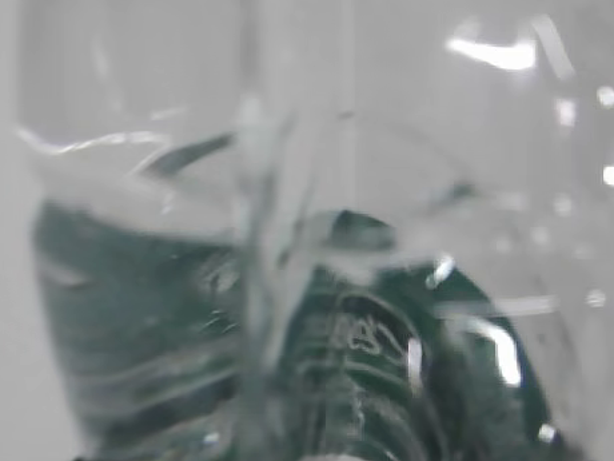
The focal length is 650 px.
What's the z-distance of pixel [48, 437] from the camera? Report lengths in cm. 37.1 cm
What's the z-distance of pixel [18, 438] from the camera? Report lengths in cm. 34.1 cm
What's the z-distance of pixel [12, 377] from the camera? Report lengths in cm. 33.4 cm
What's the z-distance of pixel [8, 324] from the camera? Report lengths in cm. 32.8 cm
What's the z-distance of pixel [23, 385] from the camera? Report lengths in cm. 34.4 cm
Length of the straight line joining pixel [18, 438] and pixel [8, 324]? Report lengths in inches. 2.4 in
